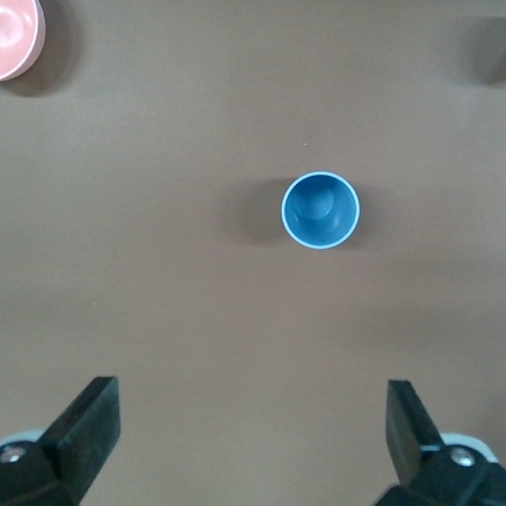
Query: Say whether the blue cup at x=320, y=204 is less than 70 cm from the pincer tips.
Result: Yes
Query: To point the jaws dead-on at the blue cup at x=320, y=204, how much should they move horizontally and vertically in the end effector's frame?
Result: Right 5.5 cm, up 3.8 cm
